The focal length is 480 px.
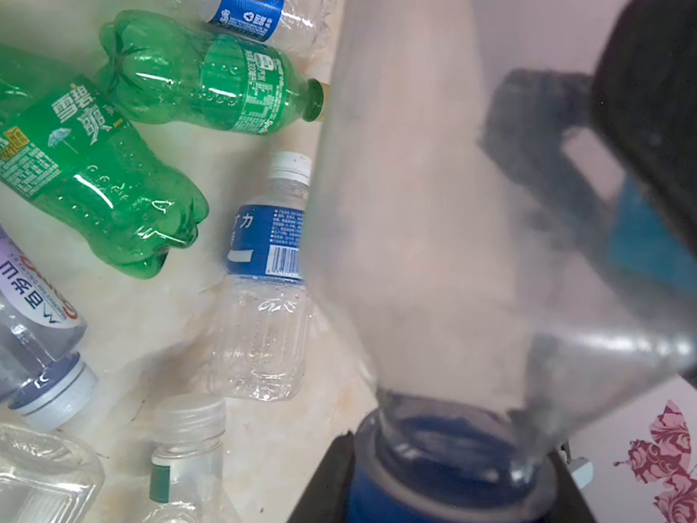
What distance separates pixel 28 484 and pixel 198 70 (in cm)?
21.0

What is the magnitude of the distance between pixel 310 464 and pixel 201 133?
10.34 inches

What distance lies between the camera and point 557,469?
0.079m

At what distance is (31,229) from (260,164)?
149 mm

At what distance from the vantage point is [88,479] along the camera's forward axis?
0.876 feet

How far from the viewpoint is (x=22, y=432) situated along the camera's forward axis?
27.6 cm

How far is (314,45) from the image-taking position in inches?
14.80

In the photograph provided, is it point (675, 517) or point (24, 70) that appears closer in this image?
point (24, 70)

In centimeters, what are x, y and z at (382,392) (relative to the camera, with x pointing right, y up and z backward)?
(0.6, -1.8, -7.4)

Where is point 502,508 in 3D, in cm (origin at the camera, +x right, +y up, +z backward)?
(2.3, -3.3, -7.1)

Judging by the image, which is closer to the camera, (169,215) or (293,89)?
(169,215)

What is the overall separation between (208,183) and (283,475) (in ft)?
0.720

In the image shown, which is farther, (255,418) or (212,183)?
(255,418)

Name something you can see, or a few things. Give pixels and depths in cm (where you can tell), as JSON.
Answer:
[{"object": "blue-labelled bottle", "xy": [265, 240], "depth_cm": 33.6}, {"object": "clear bottle", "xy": [482, 226]}]

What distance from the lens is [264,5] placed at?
1.083 feet

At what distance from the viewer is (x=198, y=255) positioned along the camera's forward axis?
1.192 feet

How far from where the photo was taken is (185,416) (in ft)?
1.047

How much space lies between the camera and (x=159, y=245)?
0.292 m
